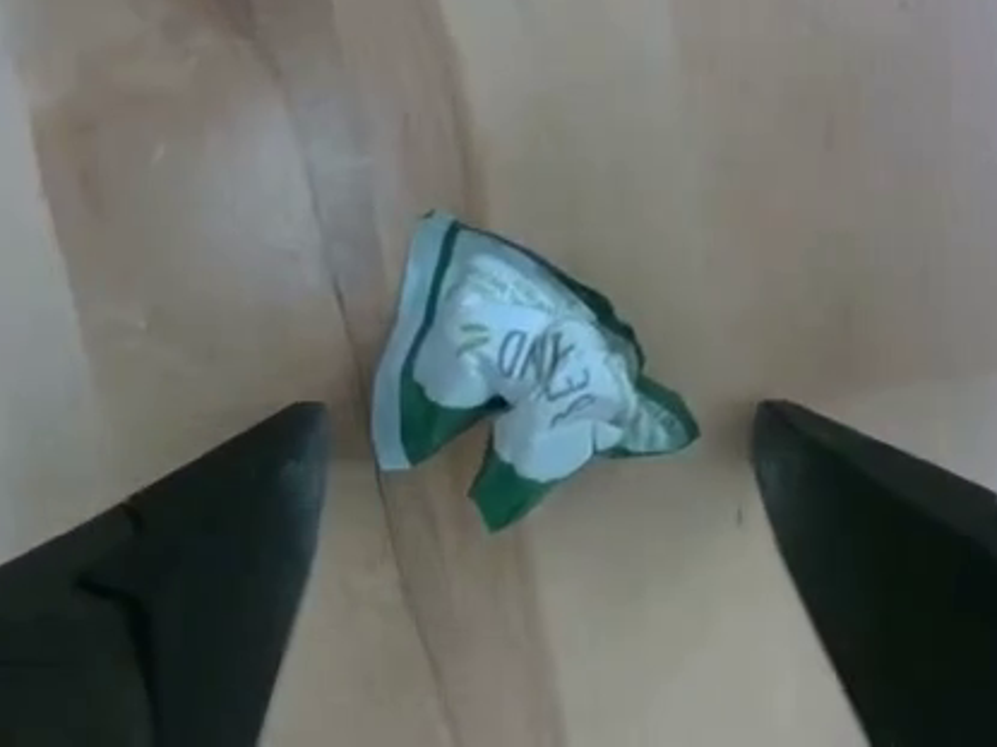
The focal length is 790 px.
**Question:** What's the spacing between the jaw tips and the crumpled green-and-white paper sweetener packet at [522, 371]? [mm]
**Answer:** 17 mm.

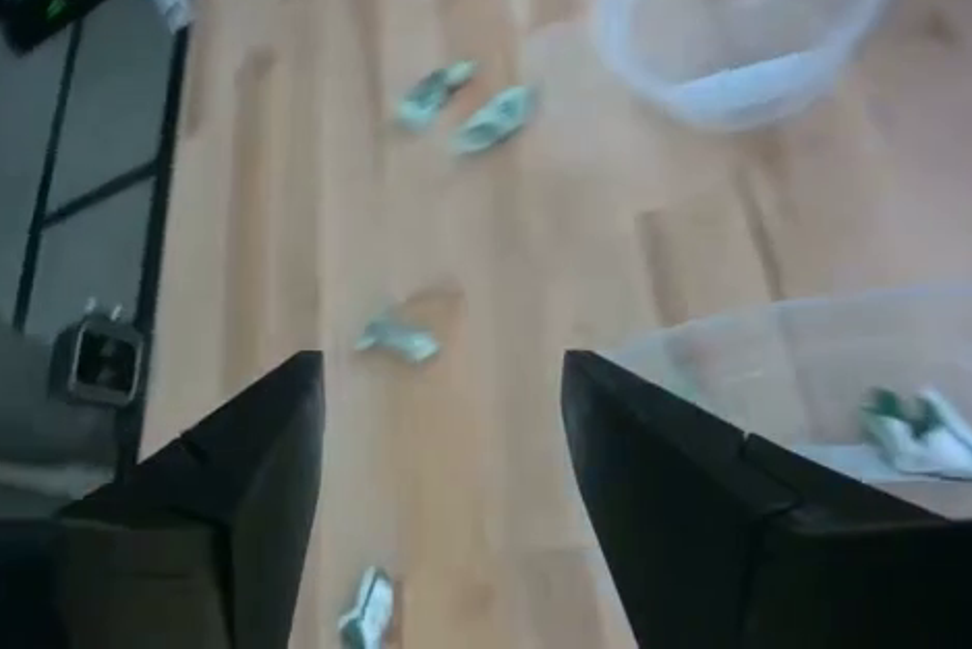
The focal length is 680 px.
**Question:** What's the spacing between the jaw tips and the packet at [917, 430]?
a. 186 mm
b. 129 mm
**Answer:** a.

